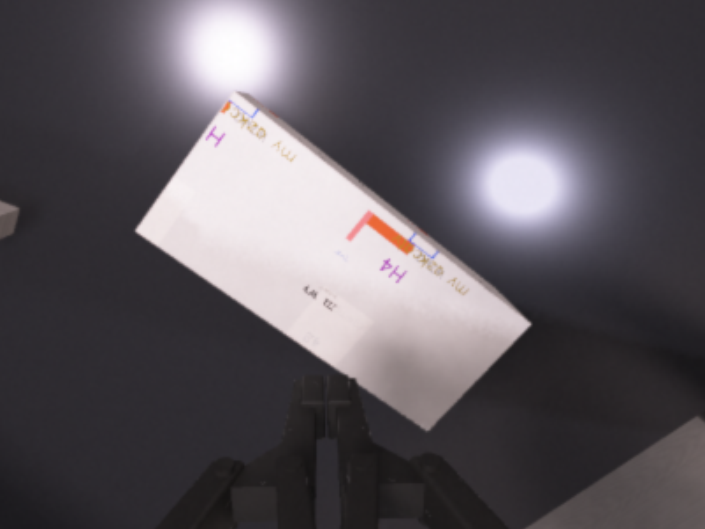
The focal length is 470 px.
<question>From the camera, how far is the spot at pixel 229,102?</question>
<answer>228 millimeters</answer>
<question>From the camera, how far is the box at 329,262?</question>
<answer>259 millimeters</answer>
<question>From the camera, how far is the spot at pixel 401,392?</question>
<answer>289 millimeters</answer>
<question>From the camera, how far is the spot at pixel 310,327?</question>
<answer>271 millimeters</answer>
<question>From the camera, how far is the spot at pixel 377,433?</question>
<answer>367 millimeters</answer>
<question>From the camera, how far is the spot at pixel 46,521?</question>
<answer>369 millimeters</answer>
